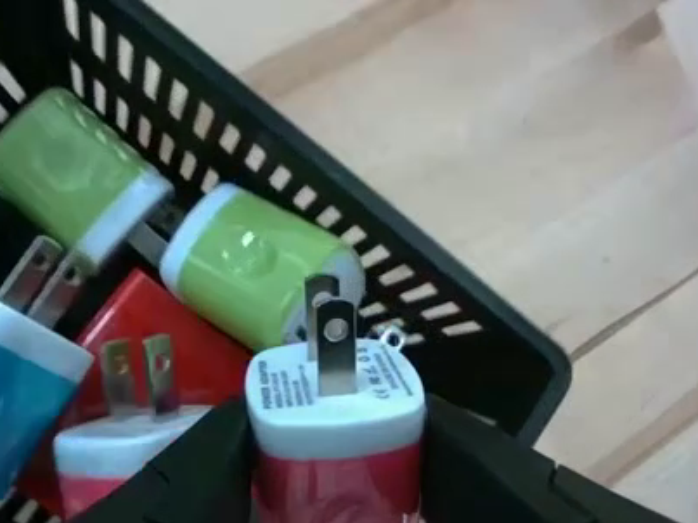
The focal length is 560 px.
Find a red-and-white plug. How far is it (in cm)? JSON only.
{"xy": [336, 400], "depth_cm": 9.2}
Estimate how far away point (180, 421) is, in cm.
10.9
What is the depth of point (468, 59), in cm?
17.9
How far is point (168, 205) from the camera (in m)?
0.133
